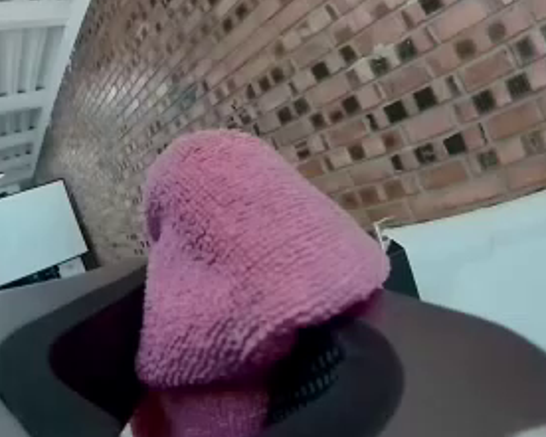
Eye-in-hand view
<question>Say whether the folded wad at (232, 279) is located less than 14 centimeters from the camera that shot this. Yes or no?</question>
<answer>yes</answer>
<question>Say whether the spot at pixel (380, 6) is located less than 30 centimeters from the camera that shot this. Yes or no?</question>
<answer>no</answer>
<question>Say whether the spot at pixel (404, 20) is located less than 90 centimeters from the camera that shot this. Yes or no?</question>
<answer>yes</answer>
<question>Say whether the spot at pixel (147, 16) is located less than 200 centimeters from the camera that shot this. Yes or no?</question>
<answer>yes</answer>
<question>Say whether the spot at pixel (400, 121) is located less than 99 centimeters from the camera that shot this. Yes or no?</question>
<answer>yes</answer>
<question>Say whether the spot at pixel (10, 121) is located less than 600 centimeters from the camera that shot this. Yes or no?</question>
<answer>yes</answer>
